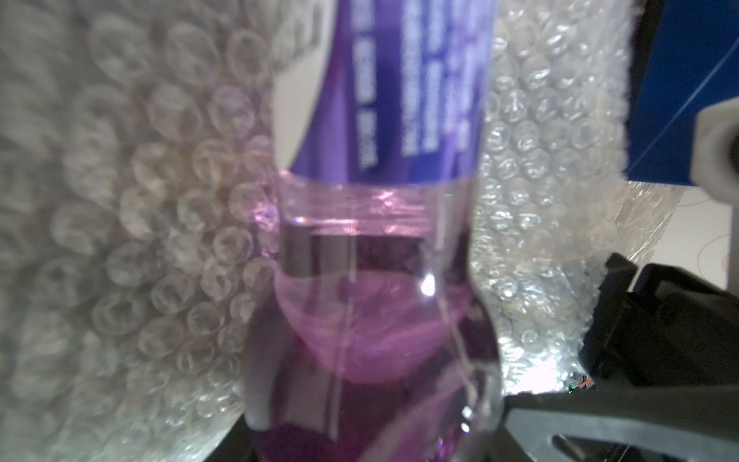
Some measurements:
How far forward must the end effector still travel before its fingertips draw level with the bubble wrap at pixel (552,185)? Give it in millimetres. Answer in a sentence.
In the gripper's forward direction, the gap from the tips to the bubble wrap at pixel (552,185) measures 48 mm.
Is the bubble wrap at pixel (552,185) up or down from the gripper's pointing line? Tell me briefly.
The gripper should go up.
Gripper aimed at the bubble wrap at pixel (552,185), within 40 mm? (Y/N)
N
